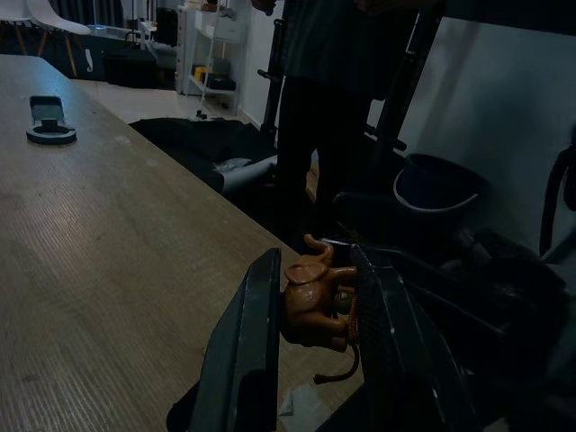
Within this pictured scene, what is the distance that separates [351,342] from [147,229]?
36.2 centimetres

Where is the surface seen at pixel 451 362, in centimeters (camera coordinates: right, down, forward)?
(3.2, 2.8, 6.9)

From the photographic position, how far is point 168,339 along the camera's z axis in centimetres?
29.1

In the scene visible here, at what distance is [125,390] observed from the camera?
24.9 centimetres

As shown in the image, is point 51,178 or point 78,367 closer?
point 78,367

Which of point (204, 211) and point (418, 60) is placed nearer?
point (204, 211)

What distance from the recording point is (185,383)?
0.262m

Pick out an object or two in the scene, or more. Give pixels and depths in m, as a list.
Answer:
- little orange elephant keychain (318, 301): 0.099 m

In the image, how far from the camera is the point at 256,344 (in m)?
0.070

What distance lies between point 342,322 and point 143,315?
0.256 metres

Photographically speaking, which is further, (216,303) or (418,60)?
(418,60)

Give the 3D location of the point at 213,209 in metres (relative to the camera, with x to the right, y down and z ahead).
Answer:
(-0.097, -0.008, 0.475)

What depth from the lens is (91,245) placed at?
369mm

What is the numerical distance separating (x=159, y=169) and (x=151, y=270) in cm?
23.2

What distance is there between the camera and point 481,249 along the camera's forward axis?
0.542 feet

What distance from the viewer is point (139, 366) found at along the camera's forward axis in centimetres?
26.5

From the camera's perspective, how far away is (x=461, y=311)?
12.1cm

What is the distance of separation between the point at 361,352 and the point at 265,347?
0.034m
